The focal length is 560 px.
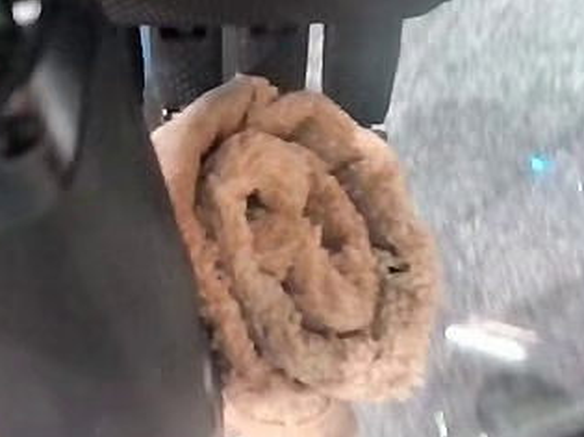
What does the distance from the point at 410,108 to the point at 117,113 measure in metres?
0.49

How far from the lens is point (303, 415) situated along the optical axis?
0.323 feet

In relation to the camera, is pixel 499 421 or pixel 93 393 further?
pixel 499 421

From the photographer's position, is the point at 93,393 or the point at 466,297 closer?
the point at 93,393

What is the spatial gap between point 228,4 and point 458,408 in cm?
51.4

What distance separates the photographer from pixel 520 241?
0.49 meters

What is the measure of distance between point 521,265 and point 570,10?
0.680 ft

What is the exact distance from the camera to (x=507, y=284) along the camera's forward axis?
501 mm

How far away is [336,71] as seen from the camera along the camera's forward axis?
0.11 m

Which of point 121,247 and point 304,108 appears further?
point 304,108

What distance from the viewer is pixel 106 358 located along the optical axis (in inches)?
2.84

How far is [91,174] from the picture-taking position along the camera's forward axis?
0.06m

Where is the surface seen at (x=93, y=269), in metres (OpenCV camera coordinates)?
(-0.024, 0.006, 0.064)

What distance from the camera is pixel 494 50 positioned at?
49.6 centimetres

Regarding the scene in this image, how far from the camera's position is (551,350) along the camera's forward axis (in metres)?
0.49

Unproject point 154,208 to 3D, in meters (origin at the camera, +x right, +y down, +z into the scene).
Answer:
(-0.019, -0.001, 0.074)

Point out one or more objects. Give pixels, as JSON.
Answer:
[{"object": "cloth", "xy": [306, 247]}]
